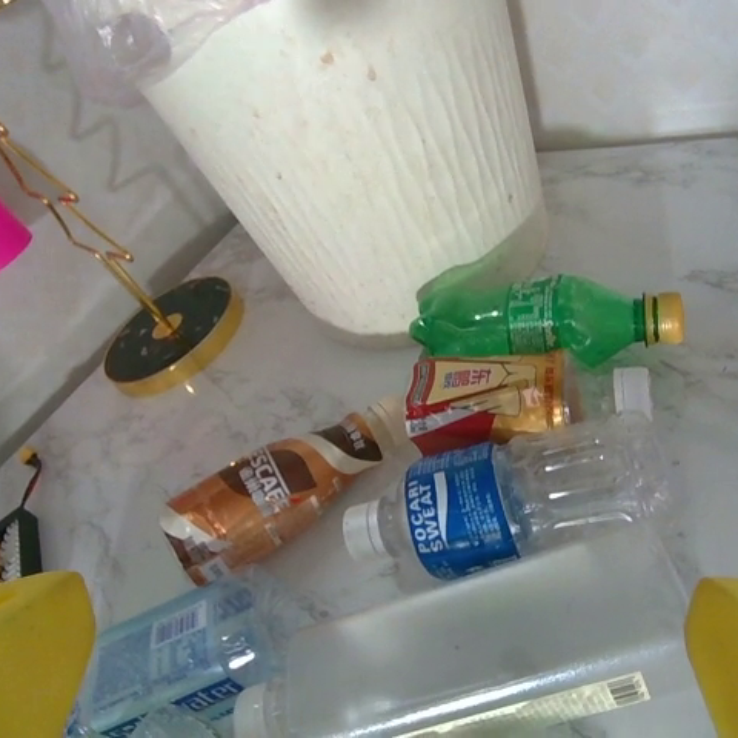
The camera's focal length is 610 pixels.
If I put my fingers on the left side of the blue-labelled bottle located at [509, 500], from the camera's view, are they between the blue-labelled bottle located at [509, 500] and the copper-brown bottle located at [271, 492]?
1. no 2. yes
2
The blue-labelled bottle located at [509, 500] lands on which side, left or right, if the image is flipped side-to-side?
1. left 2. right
1
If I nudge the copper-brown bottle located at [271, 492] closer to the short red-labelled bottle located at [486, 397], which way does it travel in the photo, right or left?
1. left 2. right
2
